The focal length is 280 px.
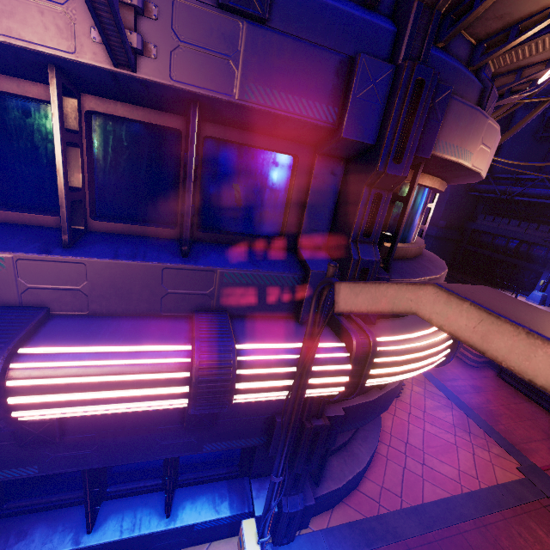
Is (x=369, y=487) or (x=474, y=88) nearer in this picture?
(x=474, y=88)

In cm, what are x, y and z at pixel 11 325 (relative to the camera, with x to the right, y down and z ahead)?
(-237, 45, 248)

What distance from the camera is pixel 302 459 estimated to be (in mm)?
4430

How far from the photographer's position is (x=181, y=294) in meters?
3.19

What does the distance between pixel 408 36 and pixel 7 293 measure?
15.2 ft

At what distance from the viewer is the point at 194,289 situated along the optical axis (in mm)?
3209

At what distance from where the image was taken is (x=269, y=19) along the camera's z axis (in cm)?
247

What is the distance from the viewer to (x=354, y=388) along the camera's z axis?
3.43m

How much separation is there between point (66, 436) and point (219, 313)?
248cm

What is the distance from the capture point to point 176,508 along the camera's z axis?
4852 millimetres

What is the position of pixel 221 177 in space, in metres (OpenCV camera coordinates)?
(-0.69, -1.25, 3.51)

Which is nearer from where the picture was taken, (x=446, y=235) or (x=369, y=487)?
(x=369, y=487)

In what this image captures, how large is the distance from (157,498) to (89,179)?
212 inches

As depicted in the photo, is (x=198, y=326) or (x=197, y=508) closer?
(x=198, y=326)

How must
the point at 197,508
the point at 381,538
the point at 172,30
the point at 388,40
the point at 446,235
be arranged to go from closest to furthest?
the point at 172,30
the point at 388,40
the point at 197,508
the point at 381,538
the point at 446,235

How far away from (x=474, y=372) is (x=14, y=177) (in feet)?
51.5

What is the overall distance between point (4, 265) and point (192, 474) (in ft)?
15.7

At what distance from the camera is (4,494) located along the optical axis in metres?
4.33

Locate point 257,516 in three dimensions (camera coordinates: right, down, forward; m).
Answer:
(-0.32, 4.33, 4.94)

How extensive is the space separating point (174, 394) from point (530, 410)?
13.6 meters

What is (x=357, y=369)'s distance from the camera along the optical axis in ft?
10.9

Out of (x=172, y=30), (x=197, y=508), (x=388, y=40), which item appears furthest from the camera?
(x=197, y=508)

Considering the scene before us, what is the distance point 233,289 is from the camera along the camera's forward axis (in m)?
3.34
